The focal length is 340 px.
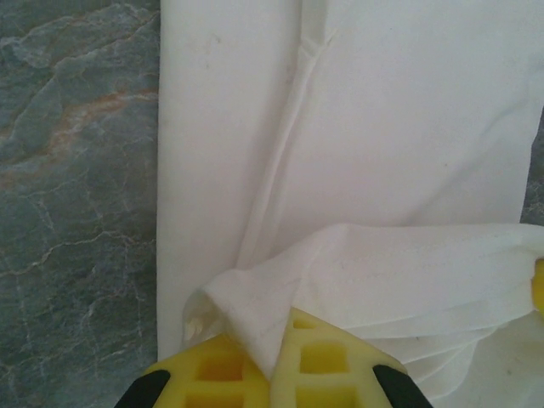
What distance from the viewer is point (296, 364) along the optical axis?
0.214ft

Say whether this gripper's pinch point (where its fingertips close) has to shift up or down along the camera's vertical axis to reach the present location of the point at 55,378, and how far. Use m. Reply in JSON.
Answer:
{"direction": "down", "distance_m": 0.028}

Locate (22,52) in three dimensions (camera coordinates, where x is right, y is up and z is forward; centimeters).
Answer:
(-7.9, 4.9, 10.7)

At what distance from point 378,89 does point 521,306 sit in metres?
0.105

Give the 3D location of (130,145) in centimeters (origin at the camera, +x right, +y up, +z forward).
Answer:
(-5.0, 2.1, 12.1)

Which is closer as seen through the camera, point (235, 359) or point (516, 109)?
point (235, 359)

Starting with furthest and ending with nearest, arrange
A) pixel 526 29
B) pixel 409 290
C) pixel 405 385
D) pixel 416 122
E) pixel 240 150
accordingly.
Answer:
pixel 526 29
pixel 416 122
pixel 240 150
pixel 409 290
pixel 405 385

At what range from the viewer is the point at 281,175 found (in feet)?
0.447

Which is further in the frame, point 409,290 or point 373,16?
point 373,16

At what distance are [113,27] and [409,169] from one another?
13.6 centimetres

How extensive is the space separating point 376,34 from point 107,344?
17.0cm

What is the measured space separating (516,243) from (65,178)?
0.558ft

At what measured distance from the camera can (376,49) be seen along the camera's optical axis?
0.149 m

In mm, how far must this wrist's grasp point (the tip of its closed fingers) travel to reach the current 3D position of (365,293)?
32

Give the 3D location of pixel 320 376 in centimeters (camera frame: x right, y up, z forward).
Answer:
(1.0, -3.1, 6.0)

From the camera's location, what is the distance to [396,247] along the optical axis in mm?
115

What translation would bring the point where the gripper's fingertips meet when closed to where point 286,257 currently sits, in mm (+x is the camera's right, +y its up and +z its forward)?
(4, 19, 6)

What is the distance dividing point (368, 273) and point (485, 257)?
52mm

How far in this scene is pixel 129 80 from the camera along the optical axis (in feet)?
0.391

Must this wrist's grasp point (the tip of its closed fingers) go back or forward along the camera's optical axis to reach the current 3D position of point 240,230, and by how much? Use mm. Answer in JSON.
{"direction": "forward", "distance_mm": 39}

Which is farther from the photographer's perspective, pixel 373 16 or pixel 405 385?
pixel 373 16

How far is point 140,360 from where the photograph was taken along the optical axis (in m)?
0.129

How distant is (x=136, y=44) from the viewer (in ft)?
0.389

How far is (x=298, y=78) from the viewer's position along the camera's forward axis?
13.6 centimetres

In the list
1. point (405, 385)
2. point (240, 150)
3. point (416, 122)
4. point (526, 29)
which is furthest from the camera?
point (526, 29)

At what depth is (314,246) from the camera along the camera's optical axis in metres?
0.103

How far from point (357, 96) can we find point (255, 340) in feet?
0.375
